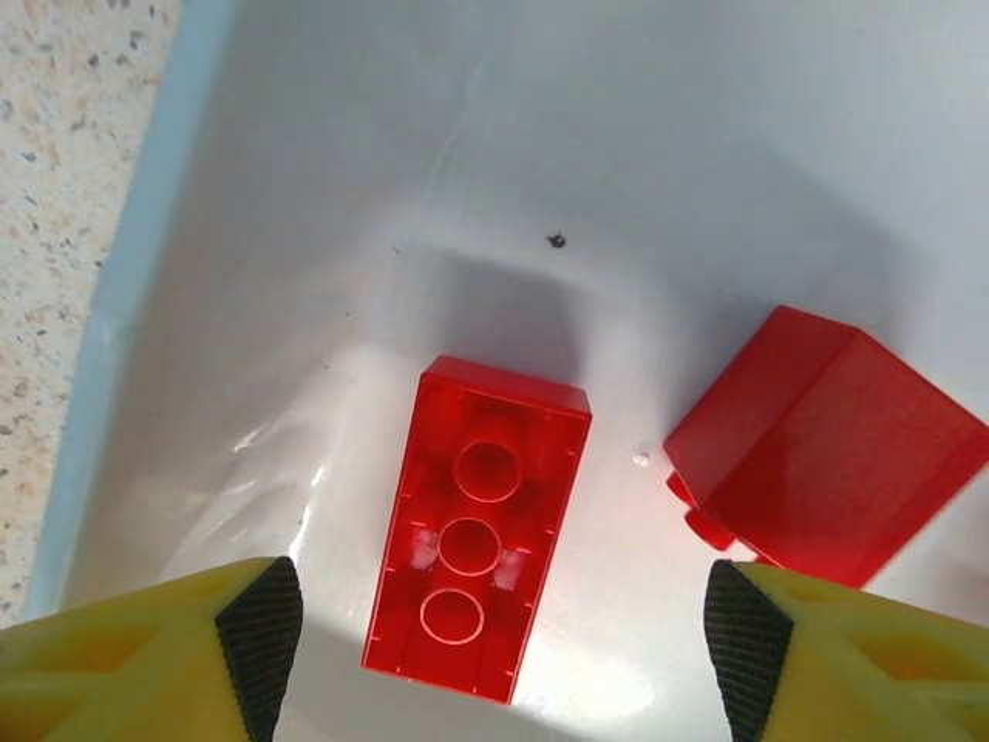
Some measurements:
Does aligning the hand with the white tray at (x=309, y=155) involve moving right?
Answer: nope
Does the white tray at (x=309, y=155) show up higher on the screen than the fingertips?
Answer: yep
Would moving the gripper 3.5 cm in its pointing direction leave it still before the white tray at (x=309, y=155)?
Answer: yep
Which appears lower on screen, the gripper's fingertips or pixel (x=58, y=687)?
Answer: pixel (x=58, y=687)
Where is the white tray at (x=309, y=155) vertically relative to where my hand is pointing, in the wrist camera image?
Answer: 5.6 cm up
